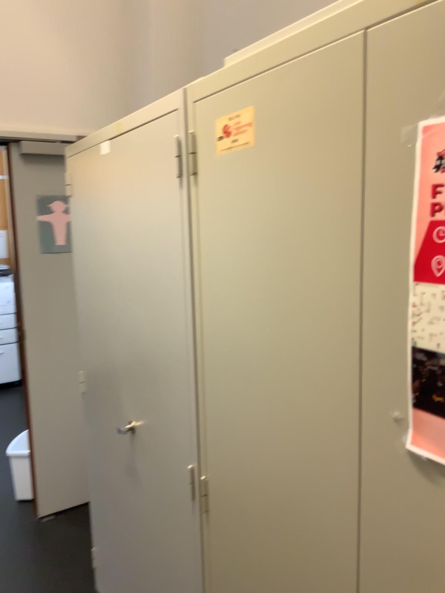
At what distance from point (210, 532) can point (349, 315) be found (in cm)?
74

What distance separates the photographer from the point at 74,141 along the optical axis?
8.27 ft

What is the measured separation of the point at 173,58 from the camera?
2.48 metres

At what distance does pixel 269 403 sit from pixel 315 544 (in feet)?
0.82

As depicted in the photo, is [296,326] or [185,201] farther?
[185,201]

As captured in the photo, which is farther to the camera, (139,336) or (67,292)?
(67,292)

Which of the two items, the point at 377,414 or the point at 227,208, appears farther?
the point at 227,208

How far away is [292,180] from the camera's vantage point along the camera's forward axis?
804 mm

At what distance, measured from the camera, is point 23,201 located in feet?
8.13

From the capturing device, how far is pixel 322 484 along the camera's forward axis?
0.82 m

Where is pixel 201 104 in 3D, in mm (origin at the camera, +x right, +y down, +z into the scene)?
(-41, -382, 1014)

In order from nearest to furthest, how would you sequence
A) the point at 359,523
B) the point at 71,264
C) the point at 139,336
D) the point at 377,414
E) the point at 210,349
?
the point at 377,414 < the point at 359,523 < the point at 210,349 < the point at 139,336 < the point at 71,264

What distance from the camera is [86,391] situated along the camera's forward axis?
81.4 inches

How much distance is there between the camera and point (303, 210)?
0.79m

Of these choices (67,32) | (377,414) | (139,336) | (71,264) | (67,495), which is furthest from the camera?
(67,495)

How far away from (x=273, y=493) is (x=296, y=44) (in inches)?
31.2

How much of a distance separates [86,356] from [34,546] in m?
1.15

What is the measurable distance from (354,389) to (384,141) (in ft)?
1.16

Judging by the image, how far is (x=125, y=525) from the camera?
1724 mm

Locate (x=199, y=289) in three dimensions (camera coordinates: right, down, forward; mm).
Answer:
(-50, -1, 1103)

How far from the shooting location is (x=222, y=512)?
1.12 meters

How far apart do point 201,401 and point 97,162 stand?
0.90 m

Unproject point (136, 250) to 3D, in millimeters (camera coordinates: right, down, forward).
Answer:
(-238, -112, 1386)
